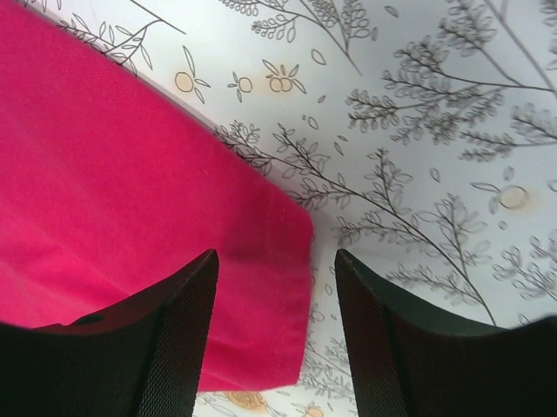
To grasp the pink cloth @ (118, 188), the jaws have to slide left.
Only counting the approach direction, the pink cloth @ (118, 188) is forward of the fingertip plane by 37 millimetres.
